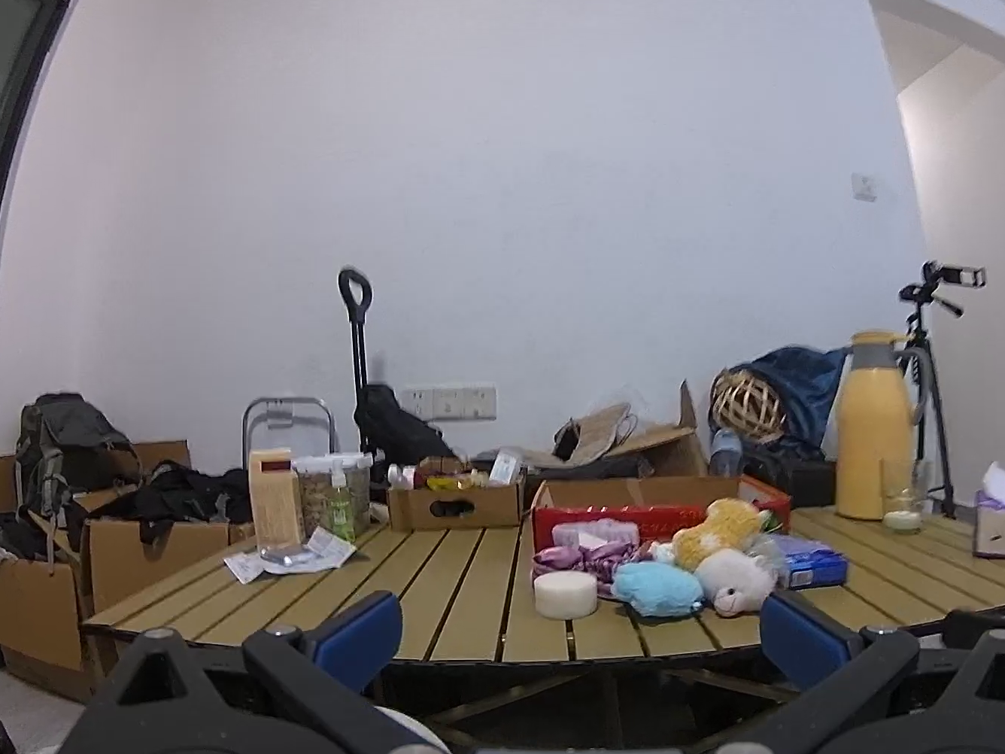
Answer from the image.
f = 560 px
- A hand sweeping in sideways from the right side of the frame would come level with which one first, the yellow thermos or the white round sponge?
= the yellow thermos
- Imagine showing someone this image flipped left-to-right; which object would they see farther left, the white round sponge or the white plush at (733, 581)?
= the white plush
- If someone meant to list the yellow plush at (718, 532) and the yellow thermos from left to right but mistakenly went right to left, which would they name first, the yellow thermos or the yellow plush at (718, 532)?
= the yellow thermos
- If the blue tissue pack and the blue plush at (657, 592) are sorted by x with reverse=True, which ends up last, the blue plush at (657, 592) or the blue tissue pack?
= the blue plush
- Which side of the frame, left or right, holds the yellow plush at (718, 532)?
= right
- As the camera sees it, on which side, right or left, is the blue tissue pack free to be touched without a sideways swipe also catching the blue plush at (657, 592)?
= right
